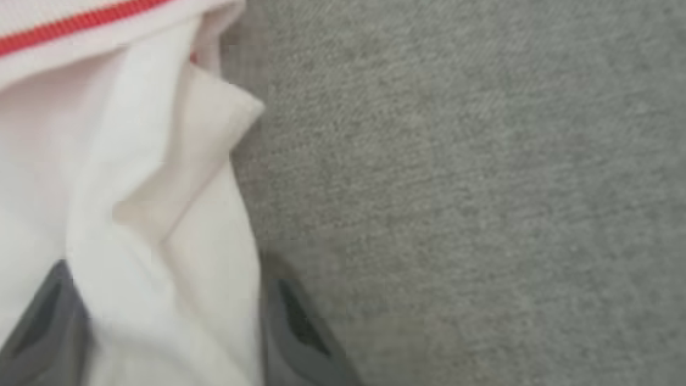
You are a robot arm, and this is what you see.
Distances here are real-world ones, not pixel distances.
**Question:** What distance is there between the spot at pixel (507, 333) and the spot at pixel (286, 123)? No need to be exact.
**Answer:** roughly 5 cm

**Question:** From this vantage point, how far off is the spot at pixel (286, 123)? No need to be exact.
**Answer:** roughly 11 cm

**Question:** what depth is the spot at pixel (626, 277) at
No need to be exact.
**Answer:** roughly 10 cm

**Question:** Range to the spot at pixel (73, 274)? No need to be exact.
**Answer:** roughly 9 cm

**Question:** Is the spot at pixel (601, 363) less than 23 cm from the camera? Yes or no?
**Answer:** yes

**Question:** Is the spot at pixel (507, 333) less than 20 cm out from the lens? Yes or no?
**Answer:** yes

